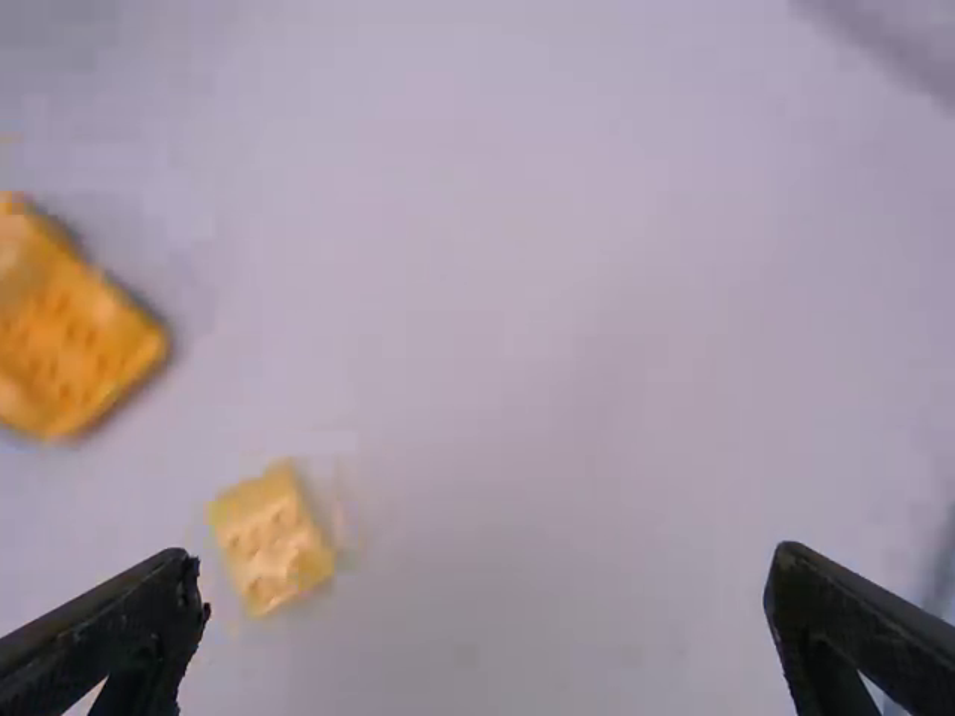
Operator: I'm curious how wide the paler yellow block seen at (276, 551) is.
Robot: 3.0 cm
Operator: depth of the paler yellow block seen at (276, 551)
Robot: 19.6 cm
Operator: From the image, estimate how long the paler yellow block seen at (276, 551) really is.
Robot: 4.3 cm
